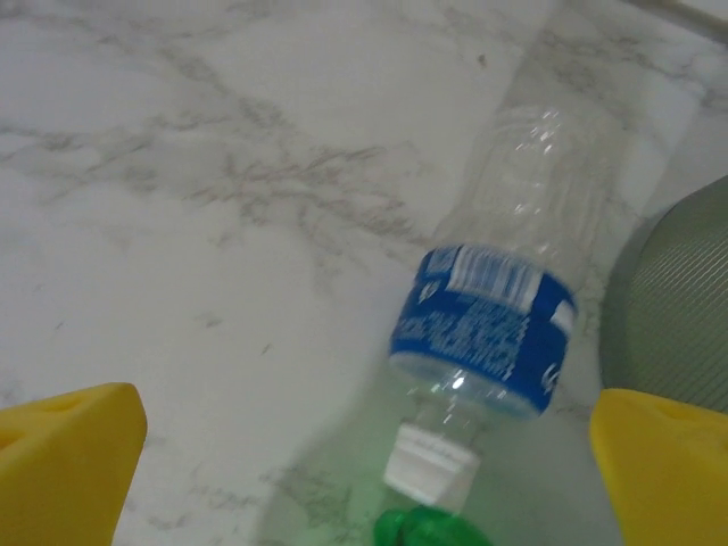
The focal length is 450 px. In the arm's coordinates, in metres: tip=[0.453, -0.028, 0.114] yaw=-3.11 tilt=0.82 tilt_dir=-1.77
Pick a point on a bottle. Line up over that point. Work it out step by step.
Bottle: pixel (484, 327)
Spot straight below the gripper: (311, 403)
Gap right in the picture ≈ 0.050 m
Gap up in the picture ≈ 0.025 m
Picture right, in the arm's axes = (cos(yaw), sin(yaw)) = (cos(-3.11), sin(-3.11)) = (-1.000, -0.032)
Picture up, in the arm's axes = (-sin(yaw), cos(yaw)) = (0.032, -1.000)
Move = gap right * picture right + gap up * picture up = 0.050 * (-1.000, -0.032) + 0.025 * (0.032, -1.000) = (-0.049, -0.027) m
New position = tip + move = (0.453, -0.028) + (-0.049, -0.027) = (0.404, -0.055) m
Length of the move = sqrt((-0.049)^2 + (-0.027)^2) = 0.056 m
Lined up already (within 0.02 m)? 0.056 >= 0.02, so no
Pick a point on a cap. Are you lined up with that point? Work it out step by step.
Cap: pixel (430, 469)
Spot straight below the gripper: (311, 403)
Gap right in the picture ≈ 0.036 m
Gap up in the picture ≈ -0.020 m
Picture right, in the arm's axes = (cos(yaw), sin(yaw)) = (cos(-3.11), sin(-3.11)) = (-1.000, -0.032)
Picture up, in the arm's axes = (-sin(yaw), cos(yaw)) = (0.032, -1.000)
Move = gap right * picture right + gap up * picture up = 0.036 * (-1.000, -0.032) + (-0.020) * (0.032, -1.000) = (-0.037, 0.019) m
New position = tip + move = (0.453, -0.028) + (-0.037, 0.019) = (0.416, -0.009) m
Length of the move = sqrt((-0.037)^2 + 0.019^2) = 0.042 m
Lined up (within 0.02 m)? 0.042 >= 0.02, so no
